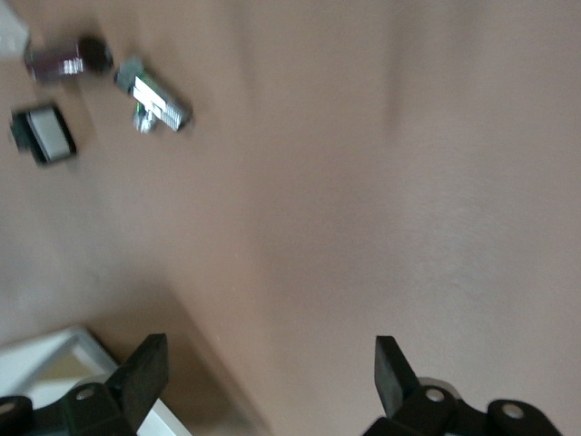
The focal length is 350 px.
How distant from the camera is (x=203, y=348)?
0.419 m

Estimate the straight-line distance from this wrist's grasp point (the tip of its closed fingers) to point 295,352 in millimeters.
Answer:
215

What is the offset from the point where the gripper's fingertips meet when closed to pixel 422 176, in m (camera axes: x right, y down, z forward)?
(0.097, -0.093, 0.072)

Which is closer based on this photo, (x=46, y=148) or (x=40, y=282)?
(x=46, y=148)

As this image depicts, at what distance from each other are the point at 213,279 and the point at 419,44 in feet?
0.883

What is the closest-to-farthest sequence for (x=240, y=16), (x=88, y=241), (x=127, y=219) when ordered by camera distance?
(x=240, y=16) → (x=127, y=219) → (x=88, y=241)

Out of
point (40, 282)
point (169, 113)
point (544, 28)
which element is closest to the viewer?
point (544, 28)

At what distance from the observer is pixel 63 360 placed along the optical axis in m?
0.459

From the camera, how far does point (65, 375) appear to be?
0.461 metres

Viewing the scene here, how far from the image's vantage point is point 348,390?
36.7cm

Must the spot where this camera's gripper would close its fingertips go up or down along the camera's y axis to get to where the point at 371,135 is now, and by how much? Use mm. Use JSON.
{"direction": "up", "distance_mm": 120}

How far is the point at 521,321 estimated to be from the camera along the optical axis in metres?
0.262

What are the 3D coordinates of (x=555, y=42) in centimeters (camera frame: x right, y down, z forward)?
(13.5, -9.3, 18.0)

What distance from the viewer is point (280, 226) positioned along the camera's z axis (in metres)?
0.295

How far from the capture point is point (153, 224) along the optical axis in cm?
34.5

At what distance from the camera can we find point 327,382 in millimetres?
372

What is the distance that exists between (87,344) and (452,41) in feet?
1.782

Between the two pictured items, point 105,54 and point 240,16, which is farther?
point 105,54

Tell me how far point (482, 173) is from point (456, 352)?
161mm

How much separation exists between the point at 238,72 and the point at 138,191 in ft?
0.517

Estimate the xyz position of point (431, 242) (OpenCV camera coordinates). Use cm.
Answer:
(10.1, 1.5, 25.6)

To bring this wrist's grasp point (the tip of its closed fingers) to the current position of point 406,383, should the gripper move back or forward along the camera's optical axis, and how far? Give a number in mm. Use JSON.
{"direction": "back", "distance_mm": 50}

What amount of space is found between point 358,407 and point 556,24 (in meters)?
0.363

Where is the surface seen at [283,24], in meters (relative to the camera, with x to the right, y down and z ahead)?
(-0.006, -0.124, 0.219)

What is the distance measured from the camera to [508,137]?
0.208m

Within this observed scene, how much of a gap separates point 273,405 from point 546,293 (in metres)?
0.322

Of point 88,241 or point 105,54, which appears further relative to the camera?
point 88,241
